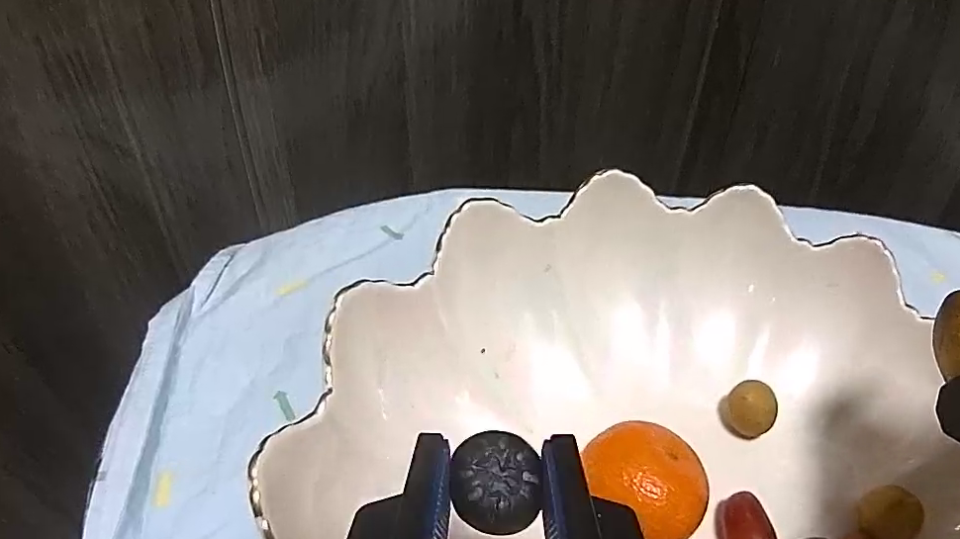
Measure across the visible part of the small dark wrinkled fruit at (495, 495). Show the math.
Actual size ~ 2.1 cm
Edge pixels: (495, 430), (495, 534)
Size in the image = 534 - 430 = 104 px
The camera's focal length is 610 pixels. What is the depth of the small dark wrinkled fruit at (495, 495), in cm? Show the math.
Depth = focal length * actual size / size in the image = 610 * 2.1 / 104 = 12.3 cm
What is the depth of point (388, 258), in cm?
29.9
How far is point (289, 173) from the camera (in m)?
0.350
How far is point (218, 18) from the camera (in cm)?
25.9
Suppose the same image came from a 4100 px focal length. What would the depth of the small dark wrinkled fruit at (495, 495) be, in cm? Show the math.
Depth = focal length * actual size / size in the image = 4100 * 2.1 / 104 = 82.8 cm
